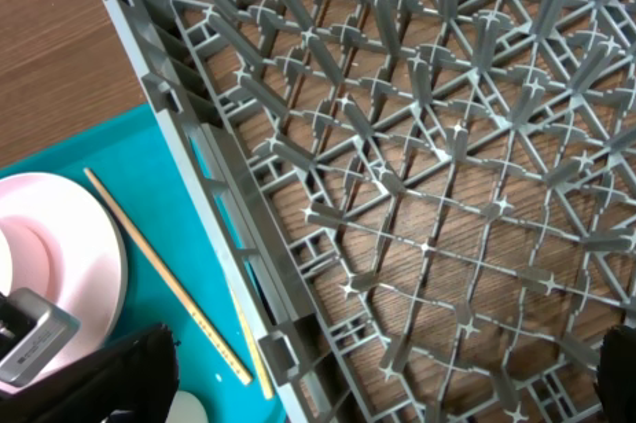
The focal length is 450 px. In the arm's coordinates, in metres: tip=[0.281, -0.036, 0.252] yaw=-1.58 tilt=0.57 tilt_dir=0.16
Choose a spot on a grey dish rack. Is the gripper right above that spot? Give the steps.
Grey dish rack: pixel (550, 35)
Going straight down, the gripper lands at: (423, 273)
Error right in the picture ≈ 0.100 m
Error up in the picture ≈ 0.184 m
Picture right, in the arm's axes = (cos(yaw), sin(yaw)) = (cos(-1.58), sin(-1.58)) = (-0.009, -1.000)
Picture up, in the arm's axes = (-sin(yaw), cos(yaw)) = (1.000, -0.009)
Move = error right × picture right + error up × picture up = 0.100 × (-0.009, -1.000) + 0.184 × (1.000, -0.009) = (0.183, -0.102) m
Target = tip + move = (0.281, -0.036) + (0.183, -0.102) = (0.464, -0.138) m
Length of the move = √(0.183² + (-0.102)²) = 0.210 m
Lined up (within 0.02 m)? 0.210 ≥ 0.02, so no
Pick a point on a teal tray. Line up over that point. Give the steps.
Teal tray: pixel (120, 147)
Going straight down, the gripper lands at: (423, 273)
Error right in the picture ≈ -0.273 m
Error up in the picture ≈ 0.106 m
Picture right, in the arm's axes = (cos(yaw), sin(yaw)) = (cos(-1.58), sin(-1.58)) = (-0.009, -1.000)
Picture up, in the arm's axes = (-sin(yaw), cos(yaw)) = (1.000, -0.009)
Move = error right × picture right + error up × picture up = -0.273 × (-0.009, -1.000) + 0.106 × (1.000, -0.009) = (0.108, 0.272) m
Target = tip + move = (0.281, -0.036) + (0.108, 0.272) = (0.389, 0.236) m
Length of the move = √(0.108² + 0.272²) = 0.293 m
Lined up before the move (within 0.02 m)? 0.293 ≥ 0.02, so no
